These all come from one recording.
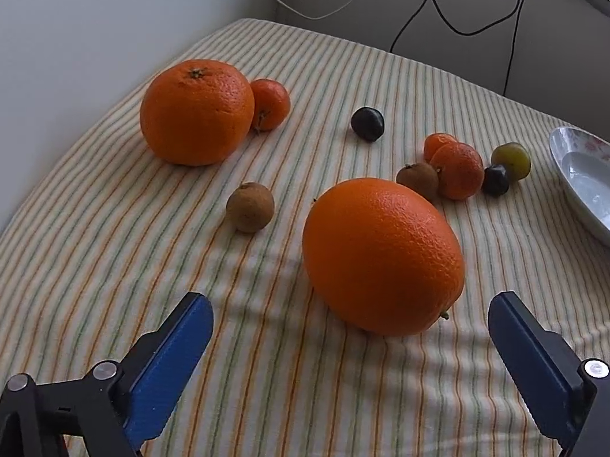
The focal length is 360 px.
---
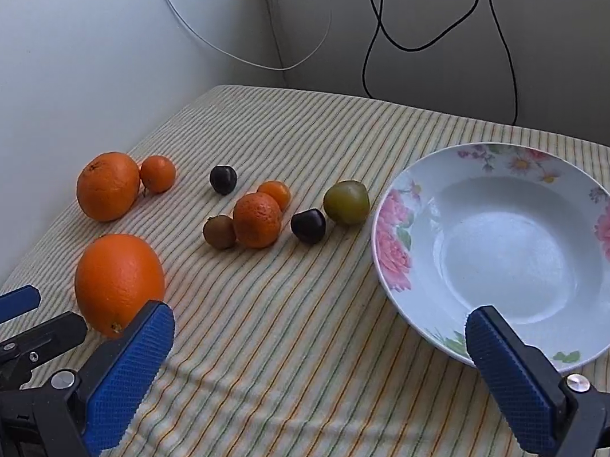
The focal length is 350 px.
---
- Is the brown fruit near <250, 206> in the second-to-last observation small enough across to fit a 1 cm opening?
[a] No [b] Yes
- a
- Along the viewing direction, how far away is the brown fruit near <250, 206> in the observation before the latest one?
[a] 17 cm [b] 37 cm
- a
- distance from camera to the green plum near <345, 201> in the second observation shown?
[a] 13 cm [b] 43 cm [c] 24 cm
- c
